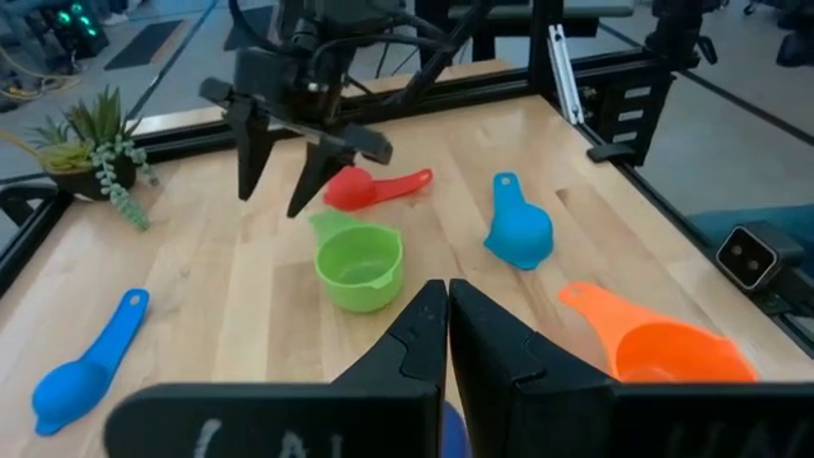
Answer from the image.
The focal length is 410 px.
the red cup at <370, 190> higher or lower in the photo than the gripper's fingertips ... higher
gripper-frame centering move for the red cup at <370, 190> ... left by 0.059 metres, down by 0.066 metres
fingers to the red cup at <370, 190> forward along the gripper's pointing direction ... 0.390 metres
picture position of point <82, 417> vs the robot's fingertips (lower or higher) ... lower
